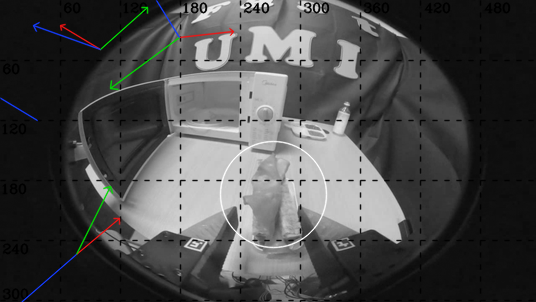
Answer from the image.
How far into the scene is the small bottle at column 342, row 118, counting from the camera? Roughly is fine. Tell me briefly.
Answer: About 55 cm from the camera.
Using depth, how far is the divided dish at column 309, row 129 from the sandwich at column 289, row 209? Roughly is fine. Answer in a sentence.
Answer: It's about 52 cm.
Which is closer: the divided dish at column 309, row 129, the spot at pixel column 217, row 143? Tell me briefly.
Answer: Going with the spot at pixel column 217, row 143.
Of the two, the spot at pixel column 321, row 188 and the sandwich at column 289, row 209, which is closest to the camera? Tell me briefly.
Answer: Looks like the sandwich at column 289, row 209.
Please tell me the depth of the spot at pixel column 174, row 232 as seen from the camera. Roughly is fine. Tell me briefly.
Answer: Maybe 15 cm.
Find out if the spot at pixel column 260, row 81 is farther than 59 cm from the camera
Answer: no
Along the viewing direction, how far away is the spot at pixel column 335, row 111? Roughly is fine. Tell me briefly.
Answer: About 67 cm from the camera.
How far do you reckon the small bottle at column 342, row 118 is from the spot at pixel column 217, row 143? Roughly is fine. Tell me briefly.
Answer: Somewhere around 56 cm.
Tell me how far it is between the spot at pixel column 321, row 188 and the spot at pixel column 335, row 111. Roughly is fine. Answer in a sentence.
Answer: The distance is about 59 cm.
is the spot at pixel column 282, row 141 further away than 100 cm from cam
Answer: no
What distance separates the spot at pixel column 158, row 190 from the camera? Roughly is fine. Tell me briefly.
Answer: Maybe 22 cm.
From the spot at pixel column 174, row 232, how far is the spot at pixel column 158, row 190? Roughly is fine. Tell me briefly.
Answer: roughly 13 cm
